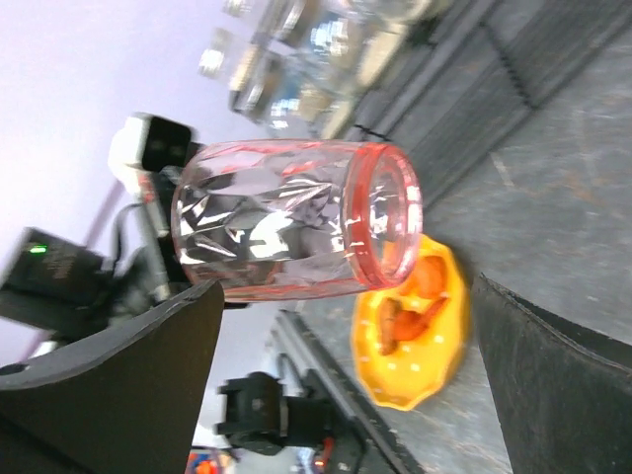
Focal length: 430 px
Check the photo: how much farther is the point at (4, 341) than the point at (628, 118)? -> approximately 394mm
Calculate the distance from the point at (566, 438) to the point at (4, 341). -> approximately 843mm
Tell me the distance from the viewpoint to the point at (506, 216). -> approximately 408mm
I'd like the distance from the camera to the point at (523, 204). -> approximately 392mm
Please give distance of the point at (628, 118) from the point at (506, 216). -> approximately 131mm
For this image, is the point at (197, 75) less than 2000mm away from the camera? Return a boolean. -> true
